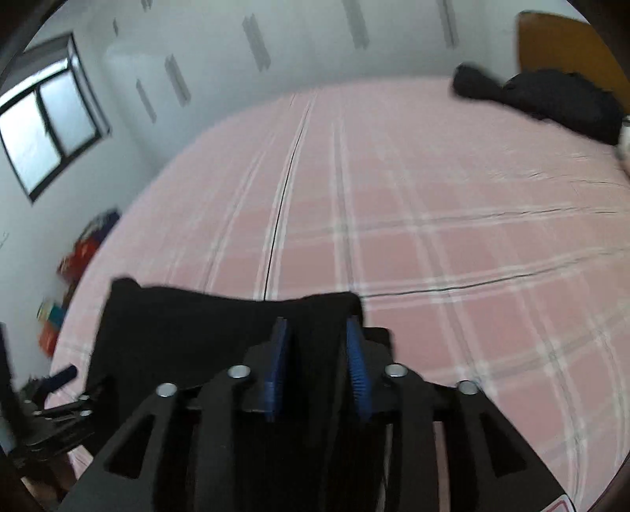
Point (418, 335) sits 18 centimeters from the camera.
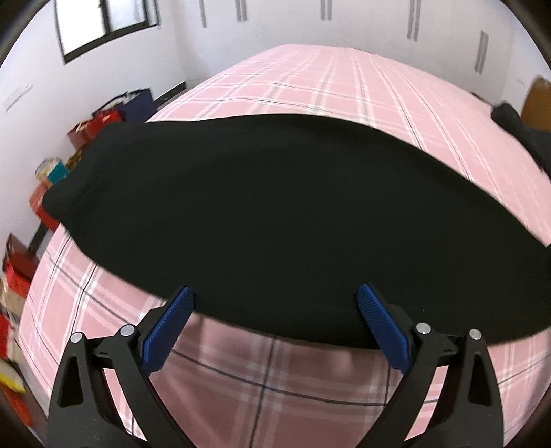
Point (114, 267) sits 15 centimeters from the camera.
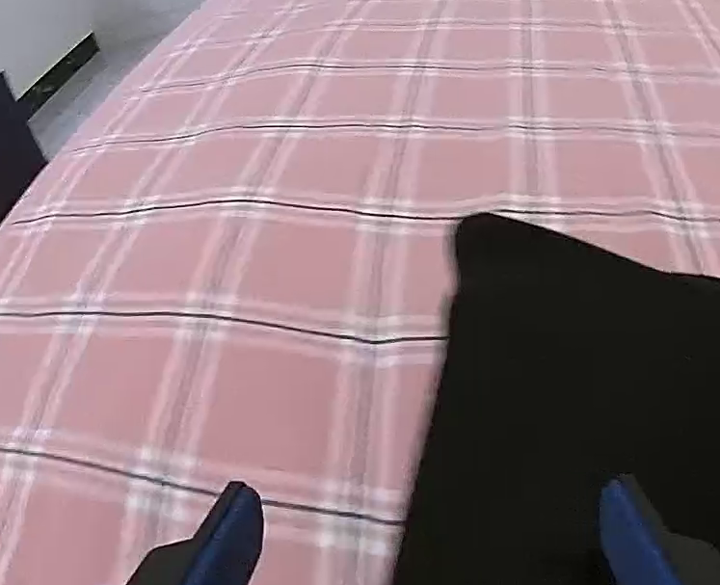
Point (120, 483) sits 23 centimeters from the camera.
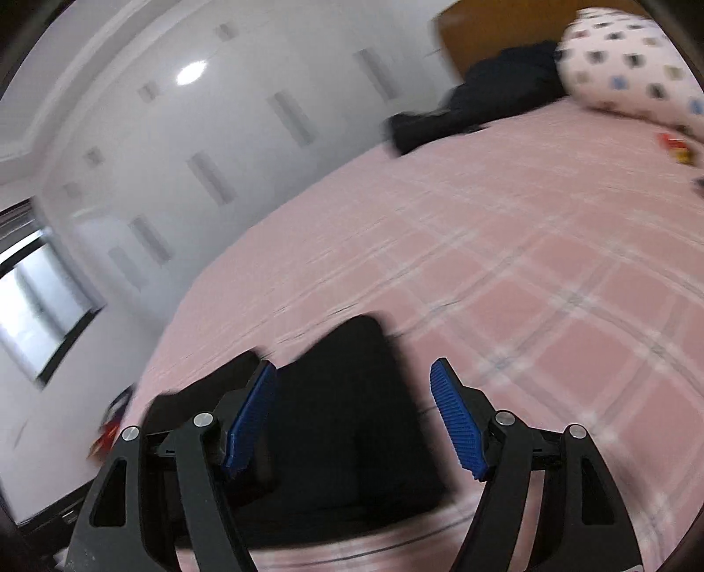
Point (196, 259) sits 185 centimeters from the camera.
